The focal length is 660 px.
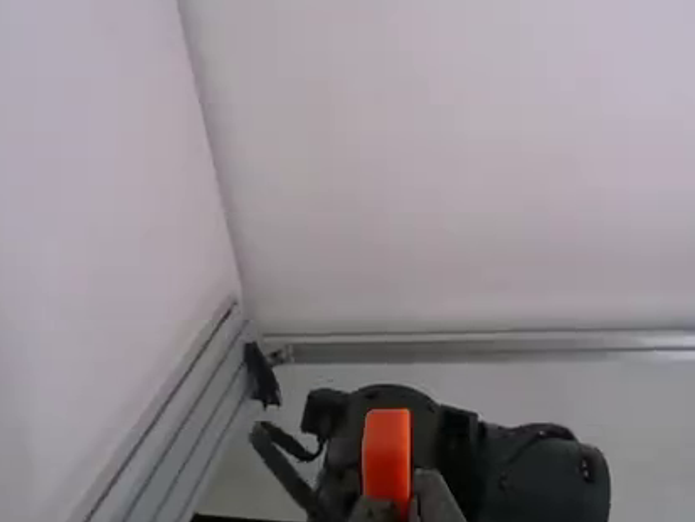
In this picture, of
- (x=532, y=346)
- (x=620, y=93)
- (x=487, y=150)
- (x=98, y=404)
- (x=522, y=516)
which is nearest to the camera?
(x=522, y=516)

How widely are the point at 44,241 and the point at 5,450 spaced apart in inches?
6.86

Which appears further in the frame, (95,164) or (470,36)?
(470,36)

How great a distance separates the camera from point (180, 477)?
28.65 inches

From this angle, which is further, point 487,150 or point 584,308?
point 584,308

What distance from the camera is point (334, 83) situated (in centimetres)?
85.7

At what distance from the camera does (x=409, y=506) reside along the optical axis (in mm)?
81

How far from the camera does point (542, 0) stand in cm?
76.0

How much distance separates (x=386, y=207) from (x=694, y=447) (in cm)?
58.6

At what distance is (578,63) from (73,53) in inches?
21.91

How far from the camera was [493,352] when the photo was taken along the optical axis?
0.933 m

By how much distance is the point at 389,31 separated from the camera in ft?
2.671

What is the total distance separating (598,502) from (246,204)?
0.747 m

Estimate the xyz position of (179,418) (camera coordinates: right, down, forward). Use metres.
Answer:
(-0.186, 0.176, 0.746)

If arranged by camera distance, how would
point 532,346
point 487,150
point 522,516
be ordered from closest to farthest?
1. point 522,516
2. point 487,150
3. point 532,346

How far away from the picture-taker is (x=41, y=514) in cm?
56.6

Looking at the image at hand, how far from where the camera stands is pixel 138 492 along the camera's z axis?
25.67 inches

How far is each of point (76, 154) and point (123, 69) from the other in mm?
135

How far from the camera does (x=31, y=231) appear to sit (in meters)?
0.571

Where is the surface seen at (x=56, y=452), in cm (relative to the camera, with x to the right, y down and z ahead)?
(-25.3, 16.7, 58.9)

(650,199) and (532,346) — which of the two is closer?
(650,199)

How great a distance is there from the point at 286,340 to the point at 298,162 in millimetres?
270

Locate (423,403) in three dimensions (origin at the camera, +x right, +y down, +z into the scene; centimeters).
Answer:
(3.5, 6.6, 30.2)
